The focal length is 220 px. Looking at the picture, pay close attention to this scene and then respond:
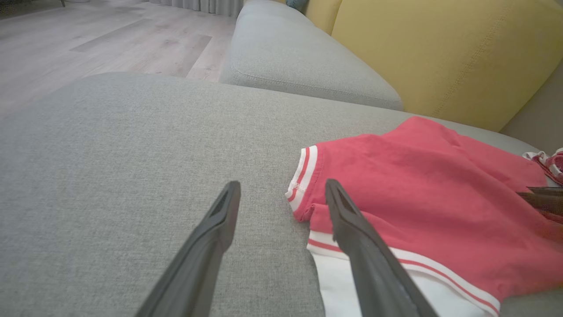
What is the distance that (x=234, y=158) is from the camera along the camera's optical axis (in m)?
0.223

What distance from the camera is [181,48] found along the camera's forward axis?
160.8 centimetres

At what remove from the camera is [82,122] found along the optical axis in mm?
230

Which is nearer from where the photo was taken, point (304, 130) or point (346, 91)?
point (304, 130)

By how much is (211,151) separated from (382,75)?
85.3 centimetres

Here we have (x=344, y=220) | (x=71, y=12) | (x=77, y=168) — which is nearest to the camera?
(x=344, y=220)

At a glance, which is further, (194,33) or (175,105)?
(194,33)

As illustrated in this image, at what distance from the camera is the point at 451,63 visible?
56.5 cm

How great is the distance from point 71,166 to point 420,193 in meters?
0.321

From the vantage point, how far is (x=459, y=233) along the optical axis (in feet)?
0.644

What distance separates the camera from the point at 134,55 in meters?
1.350

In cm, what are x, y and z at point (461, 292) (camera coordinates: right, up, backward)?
(13.6, -9.4, -15.4)

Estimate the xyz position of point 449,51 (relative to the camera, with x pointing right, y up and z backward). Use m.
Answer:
(0.462, 0.320, -0.568)

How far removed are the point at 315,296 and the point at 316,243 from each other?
1.40 inches

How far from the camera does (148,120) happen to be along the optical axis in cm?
24.8

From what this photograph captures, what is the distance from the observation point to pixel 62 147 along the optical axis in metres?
0.197

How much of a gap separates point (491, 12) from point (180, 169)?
2.519 feet

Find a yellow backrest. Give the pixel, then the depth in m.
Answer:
(440, 53), 0.597 m
